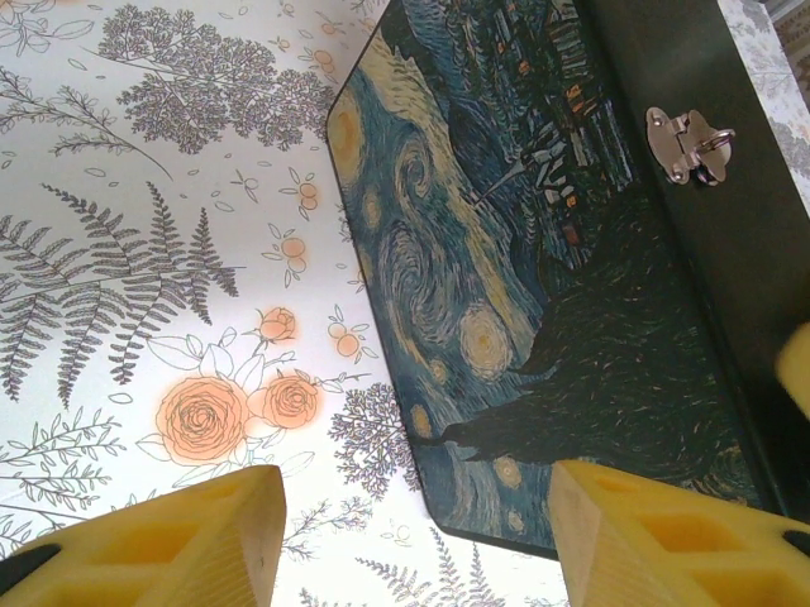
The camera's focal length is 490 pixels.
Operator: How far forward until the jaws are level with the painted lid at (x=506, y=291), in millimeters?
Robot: Roughly 99 millimeters ahead of the tips.
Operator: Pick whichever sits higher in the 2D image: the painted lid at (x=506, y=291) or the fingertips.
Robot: In the 2D image, the painted lid at (x=506, y=291) appears higher than the fingertips.
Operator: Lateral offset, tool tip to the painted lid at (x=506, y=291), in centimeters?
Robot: 3.4 centimeters right.
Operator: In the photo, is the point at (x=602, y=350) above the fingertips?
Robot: Yes.
